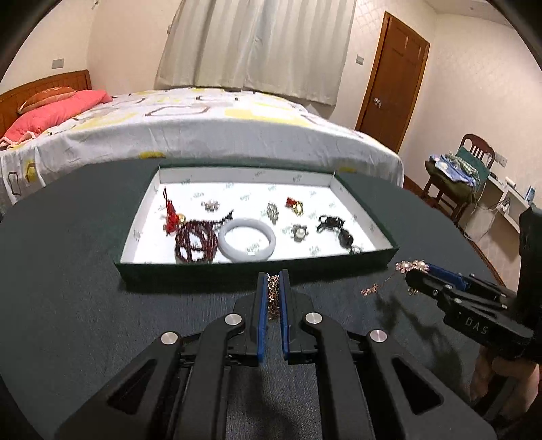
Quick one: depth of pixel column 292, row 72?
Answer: About 1447 millimetres
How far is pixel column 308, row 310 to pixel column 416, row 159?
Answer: About 2810 millimetres
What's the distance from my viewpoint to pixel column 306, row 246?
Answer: About 261 millimetres
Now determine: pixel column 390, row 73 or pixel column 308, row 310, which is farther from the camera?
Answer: Pixel column 390, row 73
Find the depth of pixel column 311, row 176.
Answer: About 382 millimetres
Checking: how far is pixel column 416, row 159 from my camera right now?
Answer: About 2066 millimetres
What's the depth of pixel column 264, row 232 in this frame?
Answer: About 261 millimetres
